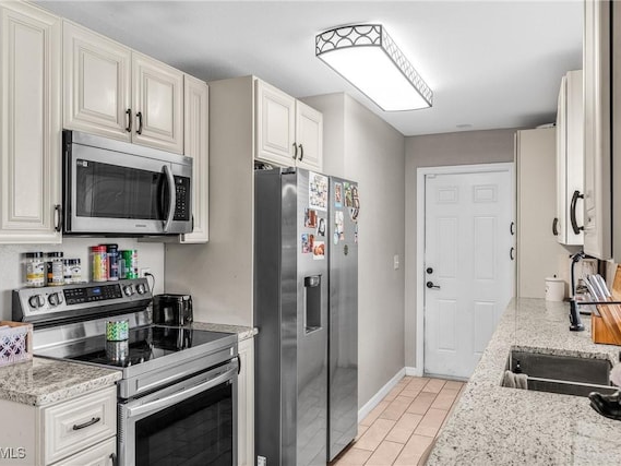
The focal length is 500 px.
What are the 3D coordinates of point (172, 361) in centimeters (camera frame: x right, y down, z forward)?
(-57, 53, 207)

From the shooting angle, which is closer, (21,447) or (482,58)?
(21,447)

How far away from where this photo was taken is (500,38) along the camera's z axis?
2570 mm

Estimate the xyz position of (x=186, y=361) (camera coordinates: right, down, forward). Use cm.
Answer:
(-53, 55, 215)

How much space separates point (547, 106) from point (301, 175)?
7.88 feet

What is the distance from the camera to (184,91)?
2.62m

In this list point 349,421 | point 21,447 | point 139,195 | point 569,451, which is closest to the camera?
point 569,451

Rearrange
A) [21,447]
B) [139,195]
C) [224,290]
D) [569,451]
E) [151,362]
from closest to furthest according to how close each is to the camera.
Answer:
[569,451] → [21,447] → [151,362] → [139,195] → [224,290]

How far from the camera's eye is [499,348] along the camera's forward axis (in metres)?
2.26

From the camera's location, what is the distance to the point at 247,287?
269 centimetres

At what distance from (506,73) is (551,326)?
5.09 ft

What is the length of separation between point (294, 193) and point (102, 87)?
3.43 feet

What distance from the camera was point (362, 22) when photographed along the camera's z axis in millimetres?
2321

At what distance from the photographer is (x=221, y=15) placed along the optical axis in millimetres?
2255

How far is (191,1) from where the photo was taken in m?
2.11

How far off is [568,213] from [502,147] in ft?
8.18

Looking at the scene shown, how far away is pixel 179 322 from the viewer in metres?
2.68

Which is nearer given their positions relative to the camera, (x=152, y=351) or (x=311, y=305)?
(x=152, y=351)

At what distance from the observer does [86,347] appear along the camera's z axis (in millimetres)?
2181

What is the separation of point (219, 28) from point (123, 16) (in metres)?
0.44

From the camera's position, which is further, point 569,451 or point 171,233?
point 171,233

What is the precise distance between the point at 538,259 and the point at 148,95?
311 centimetres

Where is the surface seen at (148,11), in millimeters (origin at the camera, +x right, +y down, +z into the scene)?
(-715, -980, 2211)
